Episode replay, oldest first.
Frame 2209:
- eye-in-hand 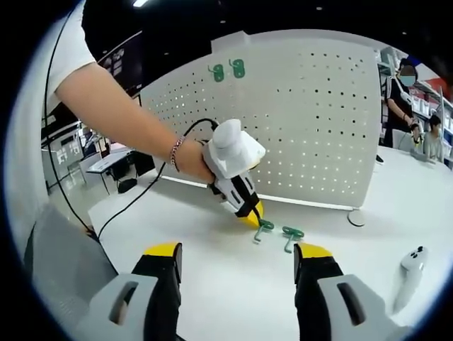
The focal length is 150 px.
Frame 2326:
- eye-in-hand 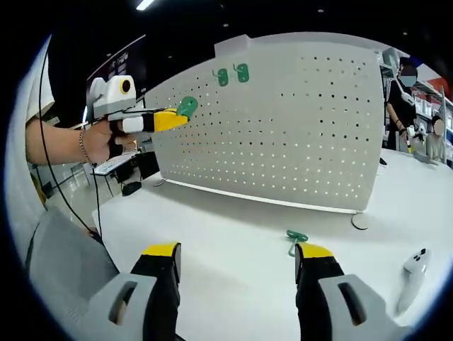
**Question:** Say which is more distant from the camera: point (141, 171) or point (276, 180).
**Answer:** point (141, 171)

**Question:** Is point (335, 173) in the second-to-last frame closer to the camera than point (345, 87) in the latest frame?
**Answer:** no

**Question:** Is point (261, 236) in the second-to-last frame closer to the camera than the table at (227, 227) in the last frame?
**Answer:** yes

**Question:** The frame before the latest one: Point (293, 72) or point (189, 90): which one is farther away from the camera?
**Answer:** point (189, 90)

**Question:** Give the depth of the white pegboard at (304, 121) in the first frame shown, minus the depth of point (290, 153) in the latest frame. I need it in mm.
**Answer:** -45

